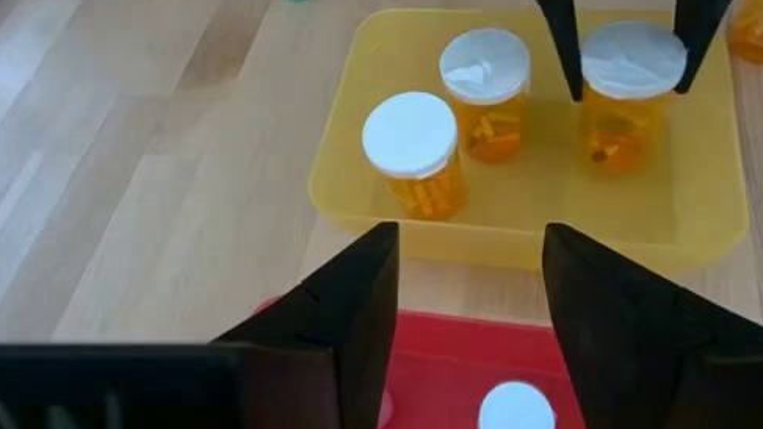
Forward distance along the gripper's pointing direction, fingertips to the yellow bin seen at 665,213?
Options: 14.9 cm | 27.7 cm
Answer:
14.9 cm
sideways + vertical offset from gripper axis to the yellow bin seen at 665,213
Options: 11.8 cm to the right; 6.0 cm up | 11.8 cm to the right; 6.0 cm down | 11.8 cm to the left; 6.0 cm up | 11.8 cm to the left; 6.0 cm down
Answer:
11.8 cm to the right; 6.0 cm down
